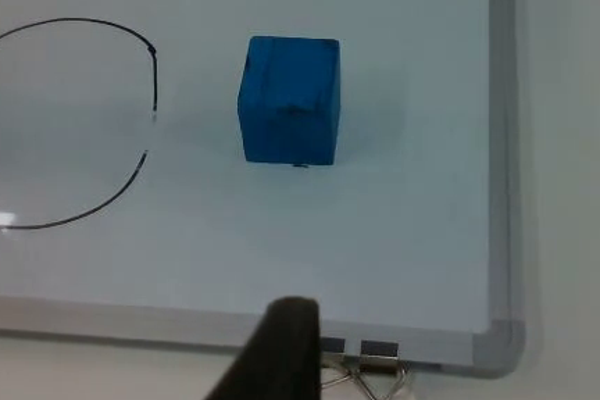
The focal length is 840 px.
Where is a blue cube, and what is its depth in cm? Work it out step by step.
Location: (290, 88)
Endpoints: (286, 162), (292, 37)
Span in pixels = √((292 - 286)² + (162 - 37)²) = 125 px
Actual span ≈ 6.7 cm
Distance from the camera = focal length · actual span / span in pixels = 840 · 6.7 / 125 = 45.0 cm
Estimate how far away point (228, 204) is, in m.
0.45
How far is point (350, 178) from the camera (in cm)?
45.4
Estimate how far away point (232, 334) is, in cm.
40.0
